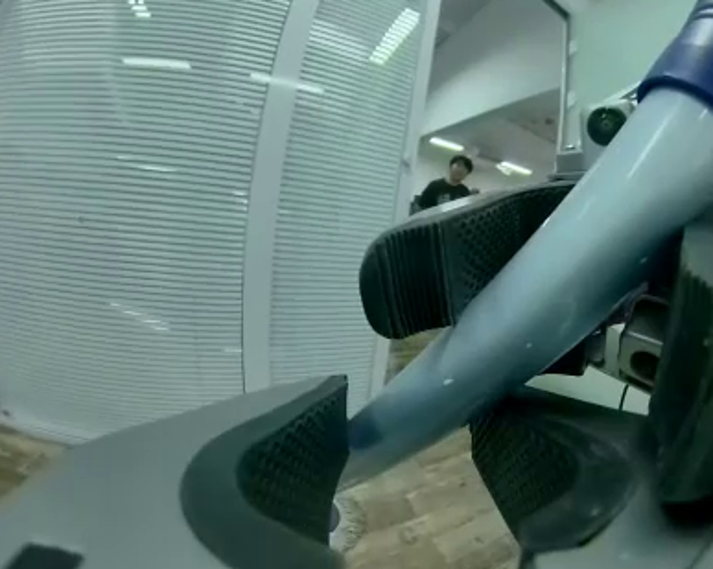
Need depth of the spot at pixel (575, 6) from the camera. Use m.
I'd say 0.784m.

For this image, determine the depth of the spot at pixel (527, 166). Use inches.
It's roughly 175.1in from the lens.

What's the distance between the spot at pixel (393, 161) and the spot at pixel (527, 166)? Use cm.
They're about 512.0cm apart.

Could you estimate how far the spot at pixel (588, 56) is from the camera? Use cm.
Estimated at 82.0cm.

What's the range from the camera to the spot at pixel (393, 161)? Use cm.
About 87.8cm from the camera.

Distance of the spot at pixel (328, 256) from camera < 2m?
yep

